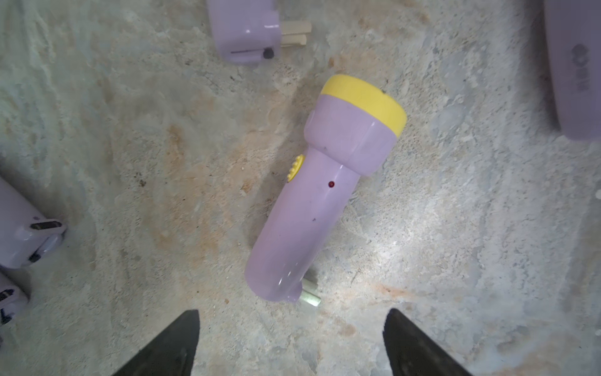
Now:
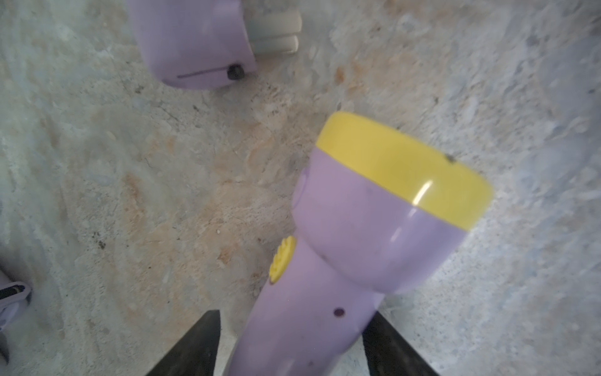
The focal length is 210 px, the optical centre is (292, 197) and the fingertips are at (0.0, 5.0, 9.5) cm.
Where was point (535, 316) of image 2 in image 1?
[442, 214]
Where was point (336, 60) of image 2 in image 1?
[329, 53]
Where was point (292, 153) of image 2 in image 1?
[298, 111]
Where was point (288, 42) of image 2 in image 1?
[301, 38]
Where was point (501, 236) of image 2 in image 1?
[423, 164]
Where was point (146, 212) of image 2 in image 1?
[185, 155]
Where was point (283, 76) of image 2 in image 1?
[295, 60]
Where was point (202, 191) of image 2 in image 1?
[232, 138]
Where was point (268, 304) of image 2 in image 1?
[289, 190]
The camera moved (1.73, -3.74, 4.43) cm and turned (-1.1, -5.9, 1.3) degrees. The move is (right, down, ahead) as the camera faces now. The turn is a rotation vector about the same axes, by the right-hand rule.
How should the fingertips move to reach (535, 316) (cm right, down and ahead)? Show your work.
Match in image 1: (442, 214)
Lens distortion: small
Corrected for the turn = (442, 214) rotated by (1.1, 5.9, -1.3) degrees = (477, 207)
Disparity in y = 207 - 316 = -109 px
Pixels from centre = 207 - 197 = 10 px
Depth = (focal length * move down - pixels from centre * move ahead) / disparity = (210 * (-3.74) - 10 * 4.43) / (-109) = (-785.4 - 44.3) / (-109) = -829.7 / (-109) = 7.6 cm
Right of the camera ≈ 8.9 cm
Down from the camera ≈ 4.0 cm
From the fingertips = (right, down, depth) - fingertips = (8.9, 4.0, 7.6) - (0.0, 5.0, 9.5) = (8.9, -1.0, -1.9) cm
Would closing now pinch that exact spot? no
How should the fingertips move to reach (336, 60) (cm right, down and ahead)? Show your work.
Match in image 1: (329, 53)
Lens distortion: small, but non-square pixels can throw off triangulation
Depth by eye ≈ 8.0 cm
Right of the camera ≈ 1.7 cm
Down from the camera ≈ -4.9 cm
From the fingertips = (right, down, depth) - fingertips = (1.7, -4.9, 8.0) - (0.0, 5.0, 9.5) = (1.7, -9.9, -1.5) cm
Would closing now pinch that exact spot? no
